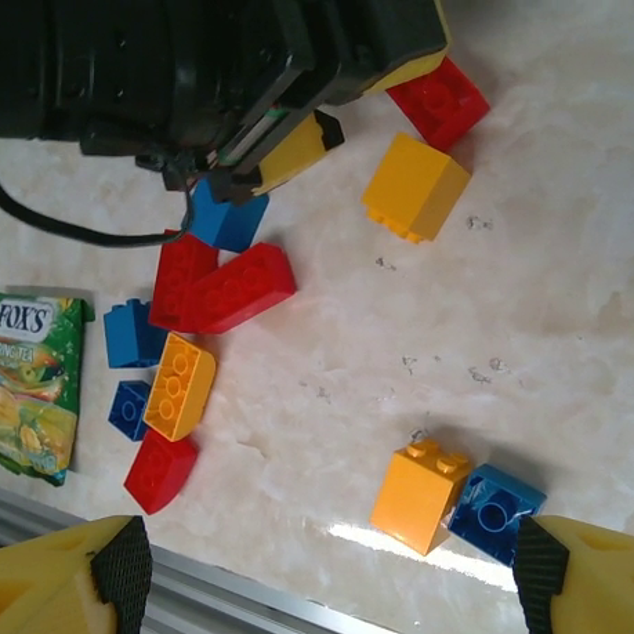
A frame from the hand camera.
In the camera picture, the jaws need to travel toward the orange-yellow brick located at <417, 185> by going up.
The forward offset of the yellow brick located at <187, 369> from the gripper's fingertips along the gripper's pointing direction is 9 inches.
Distance from the fingertips to the blue brick located at <493, 503>: 7 inches.
